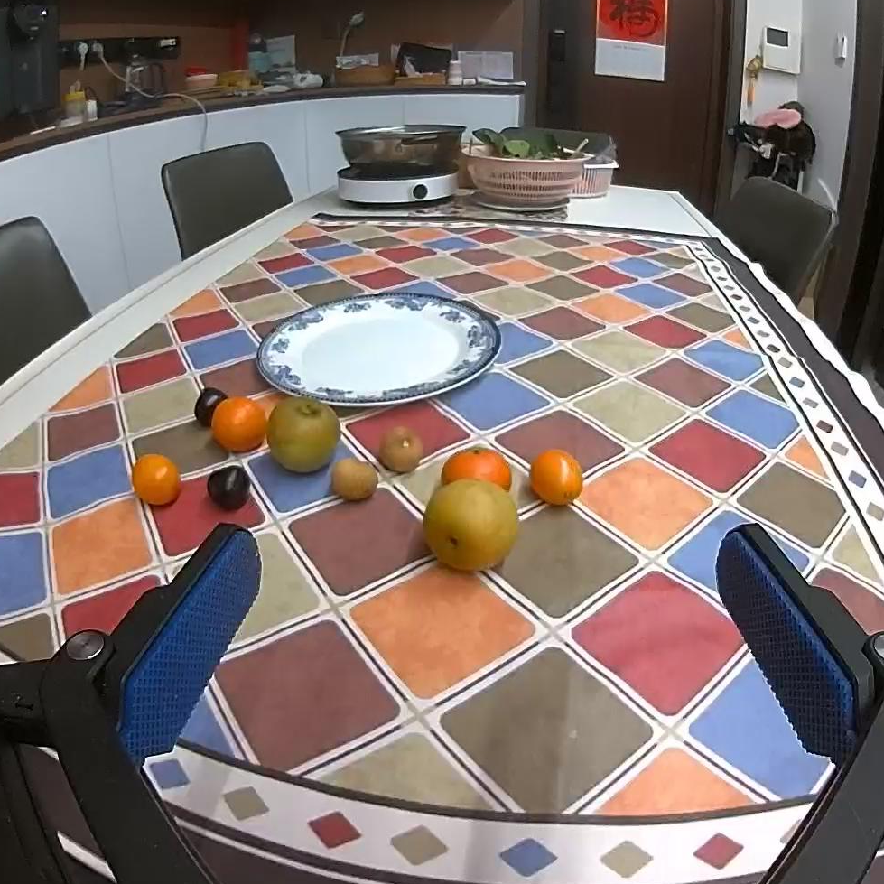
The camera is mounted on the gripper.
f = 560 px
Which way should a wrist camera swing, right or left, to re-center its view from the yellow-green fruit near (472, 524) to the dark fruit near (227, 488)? left
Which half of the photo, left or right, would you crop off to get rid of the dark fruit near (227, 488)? left
